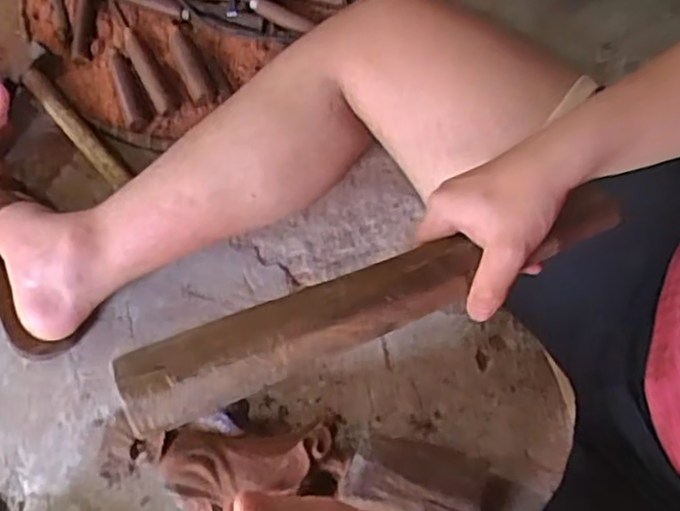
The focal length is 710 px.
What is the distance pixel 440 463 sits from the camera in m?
0.62

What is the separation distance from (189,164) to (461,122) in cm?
26.3

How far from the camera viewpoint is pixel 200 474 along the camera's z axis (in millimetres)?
639

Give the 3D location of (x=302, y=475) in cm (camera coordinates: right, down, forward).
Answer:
(-3.4, 19.5, 62.7)

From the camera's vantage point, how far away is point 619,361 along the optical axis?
547 mm

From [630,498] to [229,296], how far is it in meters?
0.46

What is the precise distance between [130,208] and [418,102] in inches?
11.79

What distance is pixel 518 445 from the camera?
697 millimetres

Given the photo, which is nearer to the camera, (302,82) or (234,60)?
(302,82)

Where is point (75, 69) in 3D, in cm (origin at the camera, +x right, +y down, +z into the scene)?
(-32.2, -22.6, 86.0)

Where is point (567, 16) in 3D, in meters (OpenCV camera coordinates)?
(0.262, -0.275, 0.815)

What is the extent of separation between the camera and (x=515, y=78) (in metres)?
0.62

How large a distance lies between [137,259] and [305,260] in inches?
7.26

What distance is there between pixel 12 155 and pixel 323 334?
1.976 feet

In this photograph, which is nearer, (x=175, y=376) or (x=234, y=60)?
(x=175, y=376)

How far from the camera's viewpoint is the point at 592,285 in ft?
1.89

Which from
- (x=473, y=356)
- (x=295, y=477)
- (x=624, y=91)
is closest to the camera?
(x=624, y=91)

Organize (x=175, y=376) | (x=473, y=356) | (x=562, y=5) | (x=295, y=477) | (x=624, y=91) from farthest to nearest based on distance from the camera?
1. (x=562, y=5)
2. (x=473, y=356)
3. (x=295, y=477)
4. (x=624, y=91)
5. (x=175, y=376)

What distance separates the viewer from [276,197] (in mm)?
696

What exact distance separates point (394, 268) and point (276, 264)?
353 millimetres

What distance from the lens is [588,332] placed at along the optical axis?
0.57 metres

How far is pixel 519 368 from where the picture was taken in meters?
0.72

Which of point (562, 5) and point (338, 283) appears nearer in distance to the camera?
point (338, 283)
